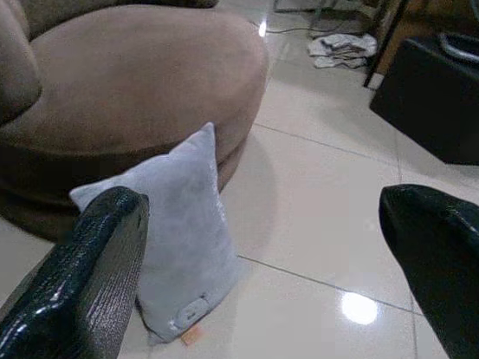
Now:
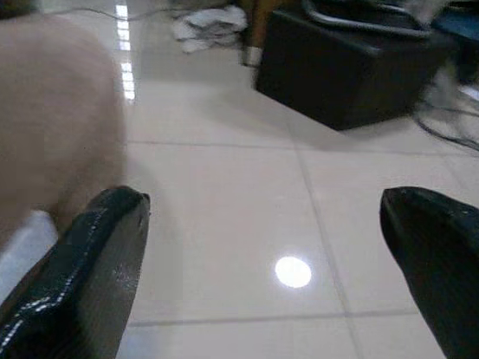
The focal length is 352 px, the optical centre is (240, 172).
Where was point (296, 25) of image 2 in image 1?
[427, 56]
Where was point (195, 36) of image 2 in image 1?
[325, 54]
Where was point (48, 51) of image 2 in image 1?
[233, 33]
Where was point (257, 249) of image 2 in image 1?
[344, 233]
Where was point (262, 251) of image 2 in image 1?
[348, 236]
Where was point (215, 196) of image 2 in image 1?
[317, 182]
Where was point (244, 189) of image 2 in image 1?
[343, 184]
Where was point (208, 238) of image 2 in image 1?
[304, 212]
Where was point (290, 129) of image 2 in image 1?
[396, 149]
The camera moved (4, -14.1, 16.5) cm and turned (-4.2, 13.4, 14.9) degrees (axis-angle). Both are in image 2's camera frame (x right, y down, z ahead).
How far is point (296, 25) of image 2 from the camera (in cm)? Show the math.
Match in image 1: (427, 56)
Lens distortion: small
Corrected for the turn = (427, 56) rotated by (4.2, -13.4, -14.9) degrees = (300, 5)
Disparity in y = 5 - 25 = -20 px
Pixels from centre = 5 - 172 = -167 px
Depth = (focal length × move down - pixels from centre × move ahead) / disparity = (352 × (-14.1) - (-167) × 16.5) / (-20) = (-4963.2 - (-2755.5)) / (-20) = -2207.7 / (-20) = 110.4 cm
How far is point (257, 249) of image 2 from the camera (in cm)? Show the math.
Match in image 1: (344, 233)
Lens distortion: small
Corrected for the turn = (344, 233) rotated by (4.2, -13.4, -14.9) degrees = (267, 188)
Disparity in y = 188 - 249 = -61 px
Pixels from centre = 188 - 172 = 16 px
Depth = (focal length × move down - pixels from centre × move ahead) / disparity = (352 × (-14.1) - 16 × 16.5) / (-61) = (-4963.2 - 264) / (-61) = -5227.2 / (-61) = 85.7 cm
